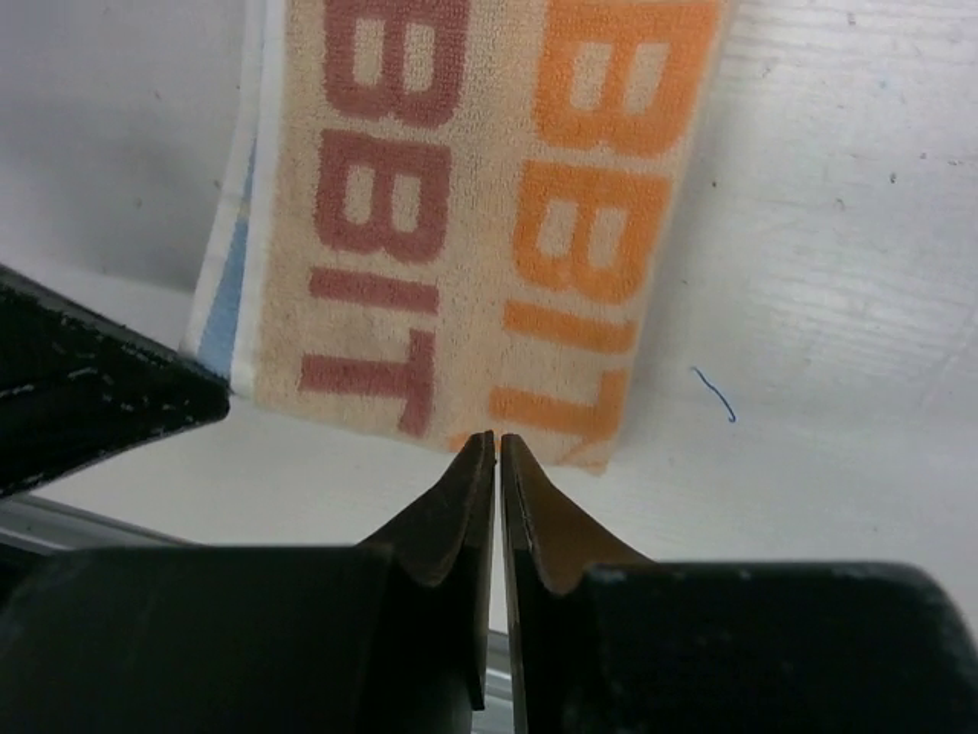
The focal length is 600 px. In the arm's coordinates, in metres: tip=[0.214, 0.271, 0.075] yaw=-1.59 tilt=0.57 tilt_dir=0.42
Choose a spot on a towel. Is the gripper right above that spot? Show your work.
Towel: at (453, 179)
Spot straight below the gripper: (532, 386)
Offset right in the image ≈ -0.024 m
Offset up in the image ≈ 0.061 m
Image right, in the arm's axes = (cos(yaw), sin(yaw)) = (cos(-1.59), sin(-1.59)) = (-0.019, -1.000)
Image up, in the arm's axes = (-sin(yaw), cos(yaw)) = (1.000, -0.019)
Move = offset right · image right + offset up · image up = -0.024 · (-0.019, -1.000) + 0.061 · (1.000, -0.019) = (0.061, 0.023) m
Goal = tip + move = (0.214, 0.271) + (0.061, 0.023) = (0.275, 0.294) m
Length of the move = √(0.061² + 0.023²) = 0.065 m
Lined up (within 0.02 m)? 0.065 ≥ 0.02, so no
